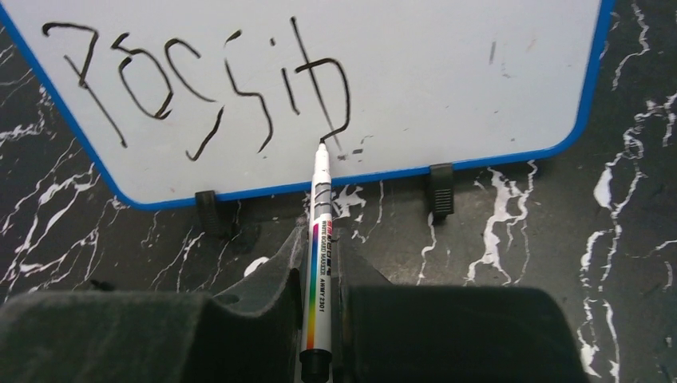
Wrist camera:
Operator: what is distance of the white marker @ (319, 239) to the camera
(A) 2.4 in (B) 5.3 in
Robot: (B)
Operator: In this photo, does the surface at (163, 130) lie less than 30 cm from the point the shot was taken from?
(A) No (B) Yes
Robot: (B)
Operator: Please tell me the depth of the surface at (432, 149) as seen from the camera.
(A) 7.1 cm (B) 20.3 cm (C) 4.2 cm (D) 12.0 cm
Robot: (B)
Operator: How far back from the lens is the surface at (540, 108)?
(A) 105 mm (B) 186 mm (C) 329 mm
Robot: (B)
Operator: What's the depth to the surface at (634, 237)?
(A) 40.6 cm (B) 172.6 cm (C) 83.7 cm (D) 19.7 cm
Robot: (D)
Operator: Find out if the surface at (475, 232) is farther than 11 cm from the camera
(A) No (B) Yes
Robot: (B)
